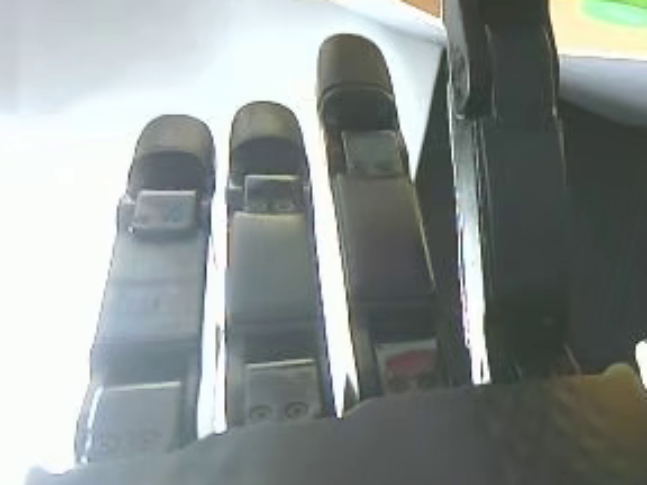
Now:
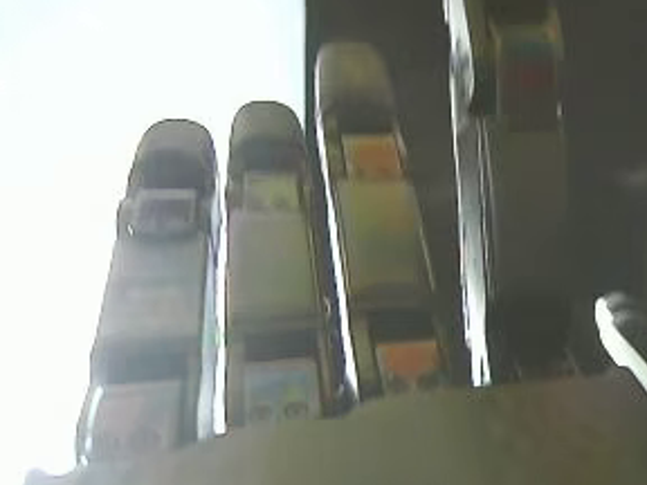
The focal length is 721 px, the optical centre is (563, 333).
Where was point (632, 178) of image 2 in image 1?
[645, 294]
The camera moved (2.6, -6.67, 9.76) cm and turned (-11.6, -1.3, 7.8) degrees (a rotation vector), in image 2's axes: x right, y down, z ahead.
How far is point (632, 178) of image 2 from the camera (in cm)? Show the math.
Same point in image 1: (645, 294)
Lens distortion: small
With the camera's turn undone = (645, 294) rotated by (11.6, 1.3, -7.8) degrees = (648, 132)
Shift in y = 132 - 178 = -46 px
Pixels from centre = 132 - 333 = -201 px
Depth = (focal length × move down - pixels from centre × move ahead) / shift = (721 × (-6.67) - (-201) × 9.76) / (-46) = (-4809.07 - (-1961.76)) / (-46) = -2847.31 / (-46) = 61.9 cm
